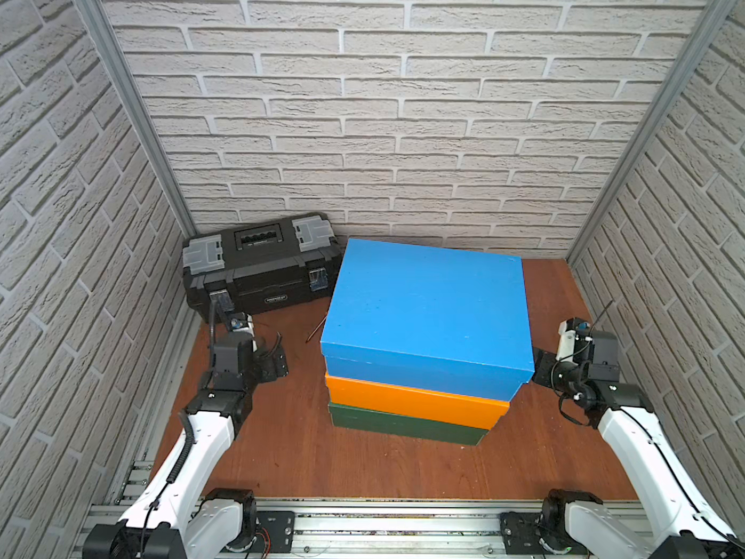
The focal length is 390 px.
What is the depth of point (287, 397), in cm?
93.7
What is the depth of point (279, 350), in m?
0.789
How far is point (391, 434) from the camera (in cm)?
88.5
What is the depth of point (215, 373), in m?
0.639
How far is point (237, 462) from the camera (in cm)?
84.2
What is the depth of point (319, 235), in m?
1.033
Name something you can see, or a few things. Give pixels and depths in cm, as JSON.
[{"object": "blue shoebox", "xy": [381, 332], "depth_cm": 63.3}, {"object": "orange shoebox", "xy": [430, 405], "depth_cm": 68.2}, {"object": "green shoebox", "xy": [345, 417], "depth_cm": 81.3}, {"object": "black grey toolbox", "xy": [304, 252], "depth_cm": 100.2}]
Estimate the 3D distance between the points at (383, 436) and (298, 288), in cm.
43.5
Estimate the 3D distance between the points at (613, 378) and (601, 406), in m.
0.087
